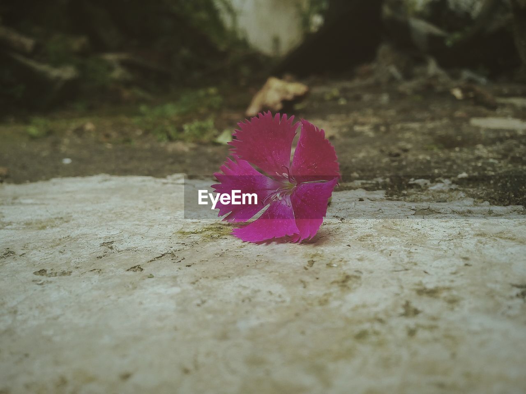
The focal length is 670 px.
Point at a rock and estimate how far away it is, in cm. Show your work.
Location: (275, 95)
Endpoints: (245, 112), (305, 85)
Apparent span = √((305 − 245)² + (112 − 85)²) = 66 px
Actual span ≈ 4.1 cm
Distance from the camera = focal length × actual span / apparent span = 670 × 4.1 / 66 = 41.6 cm
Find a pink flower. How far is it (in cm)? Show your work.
Location: (278, 178)
Endpoints: (272, 238), (285, 115)
Apparent span = √((285 − 272)² + (238 − 115)²) = 124 px
Actual span ≈ 3.2 cm
Distance from the camera = focal length × actual span / apparent span = 670 × 3.2 / 124 = 17.3 cm
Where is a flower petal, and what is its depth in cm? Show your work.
Location: (266, 142)
Endpoints: (231, 149), (295, 135)
Apparent span = √((295 − 231)² + (149 − 135)²) = 66 px
Actual span ≈ 1.7 cm
Distance from the camera = focal length × actual span / apparent span = 670 × 1.7 / 66 = 17.3 cm
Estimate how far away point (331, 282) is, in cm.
14.4
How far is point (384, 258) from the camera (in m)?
0.152
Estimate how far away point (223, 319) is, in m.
0.136
